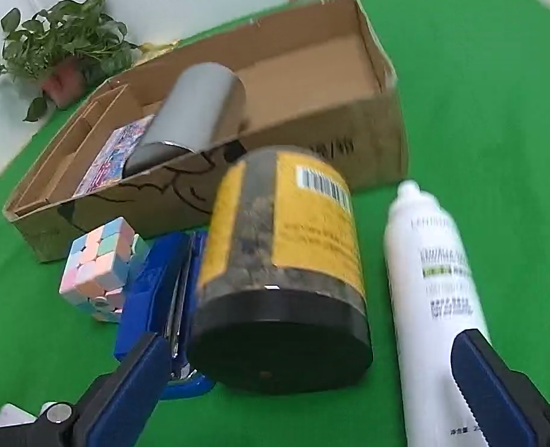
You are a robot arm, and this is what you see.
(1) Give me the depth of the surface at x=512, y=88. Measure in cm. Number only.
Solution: 31.0
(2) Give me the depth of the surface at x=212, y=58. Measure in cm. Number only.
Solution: 55.9
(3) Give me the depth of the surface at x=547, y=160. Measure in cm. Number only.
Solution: 23.4
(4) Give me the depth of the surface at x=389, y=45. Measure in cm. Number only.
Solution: 46.9
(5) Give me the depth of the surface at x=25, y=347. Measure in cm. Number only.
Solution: 32.9
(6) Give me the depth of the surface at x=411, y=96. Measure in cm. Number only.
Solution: 36.2
